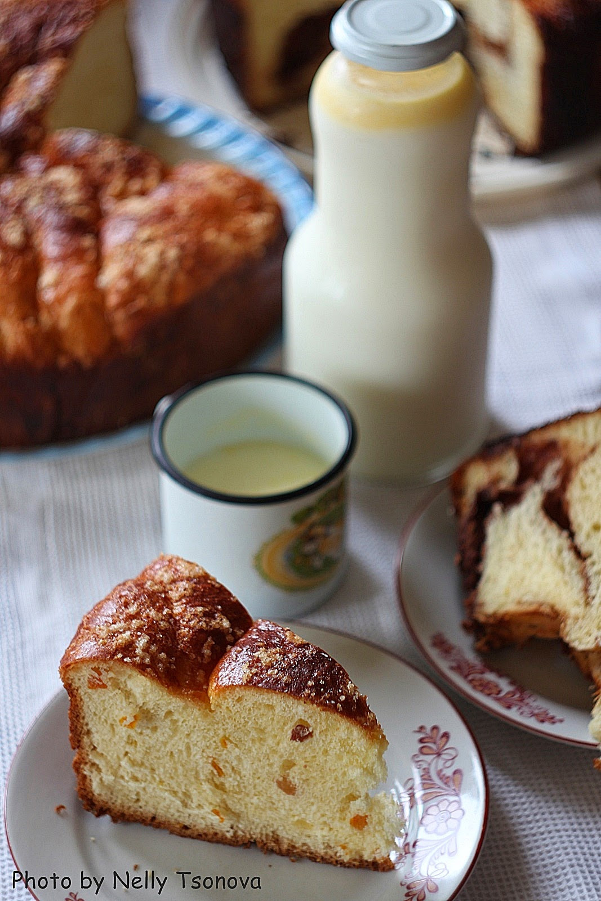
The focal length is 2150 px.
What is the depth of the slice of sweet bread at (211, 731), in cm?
74.5
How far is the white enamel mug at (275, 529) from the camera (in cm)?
83.9
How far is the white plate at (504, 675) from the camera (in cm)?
80.4
